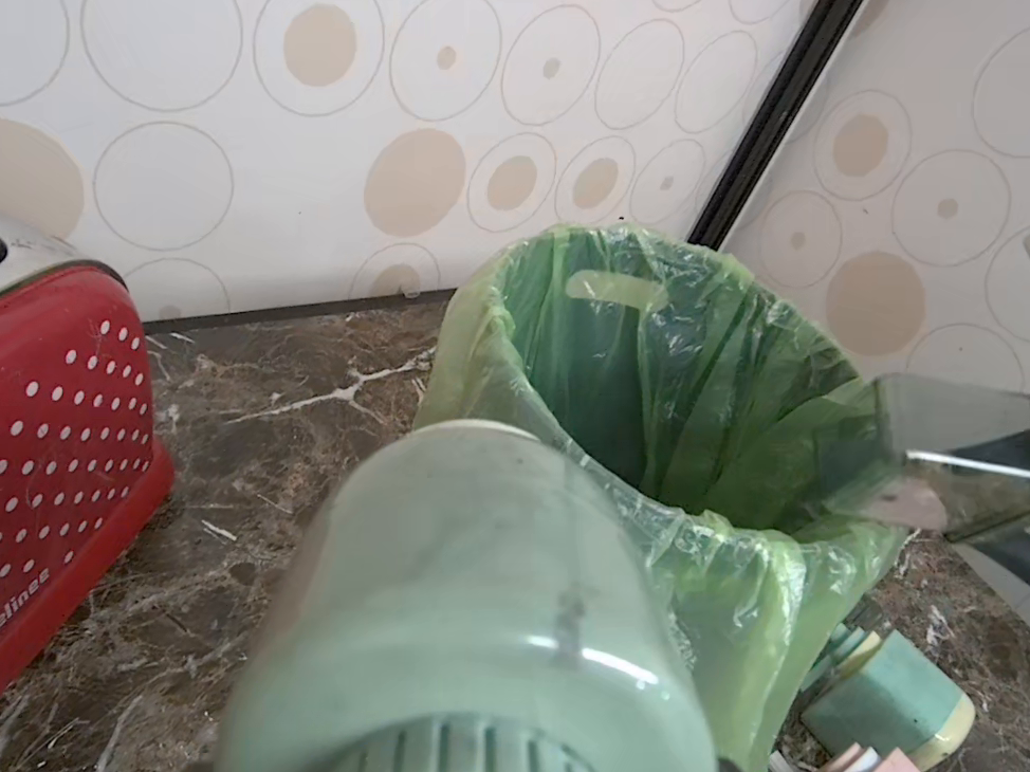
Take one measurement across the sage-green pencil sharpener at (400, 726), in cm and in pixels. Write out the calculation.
Real size ≈ 5.1 cm
Edges: (221, 726), (707, 726)
Size in pixels = 707 − 221 = 486 px
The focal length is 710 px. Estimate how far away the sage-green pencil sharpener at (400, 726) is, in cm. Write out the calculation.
Depth = focal length × real size / size in pixels = 710 × 5.1 / 486 = 7.5 cm
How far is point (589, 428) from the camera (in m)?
0.45
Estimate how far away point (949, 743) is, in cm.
42.6
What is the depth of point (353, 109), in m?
0.59
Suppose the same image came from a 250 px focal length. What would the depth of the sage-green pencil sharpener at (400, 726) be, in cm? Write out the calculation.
Depth = focal length × real size / size in pixels = 250 × 5.1 / 486 = 2.6 cm
